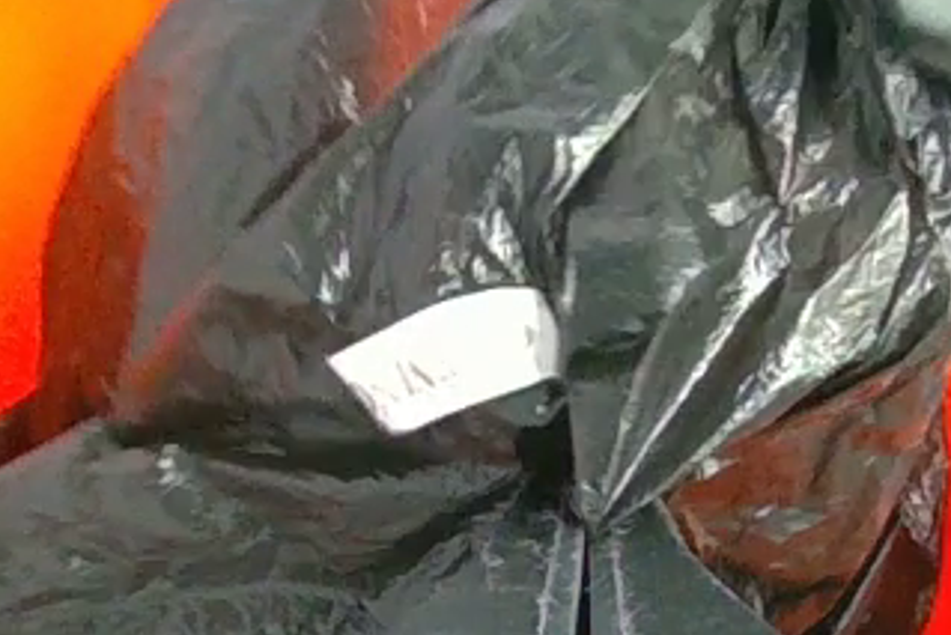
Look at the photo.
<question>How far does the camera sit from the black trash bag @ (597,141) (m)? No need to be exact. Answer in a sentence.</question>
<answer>From the viewpoint of this photo, the black trash bag @ (597,141) is 0.12m away.</answer>
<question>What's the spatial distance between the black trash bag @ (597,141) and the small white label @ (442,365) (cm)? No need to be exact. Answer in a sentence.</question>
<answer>The actual distance between the black trash bag @ (597,141) and the small white label @ (442,365) is close to 3cm.</answer>
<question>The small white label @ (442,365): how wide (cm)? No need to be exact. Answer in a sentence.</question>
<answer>For the small white label @ (442,365), the width is 1cm.</answer>
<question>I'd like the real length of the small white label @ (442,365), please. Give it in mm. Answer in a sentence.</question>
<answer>Judging from the image, the small white label @ (442,365) is about 22mm long.</answer>
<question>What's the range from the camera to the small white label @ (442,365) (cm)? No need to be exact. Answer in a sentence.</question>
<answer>From the lens, the small white label @ (442,365) is about 12cm away.</answer>
